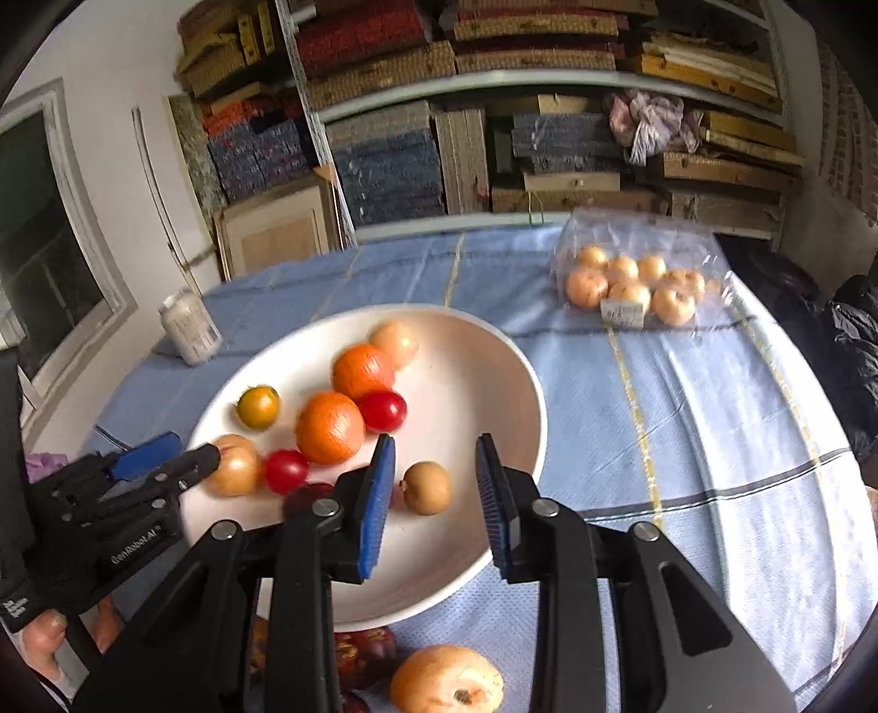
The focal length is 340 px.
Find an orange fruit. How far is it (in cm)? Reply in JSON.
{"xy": [330, 429], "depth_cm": 18.8}
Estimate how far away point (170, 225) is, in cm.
102.8
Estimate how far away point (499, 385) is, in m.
0.220
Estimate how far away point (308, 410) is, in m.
0.194
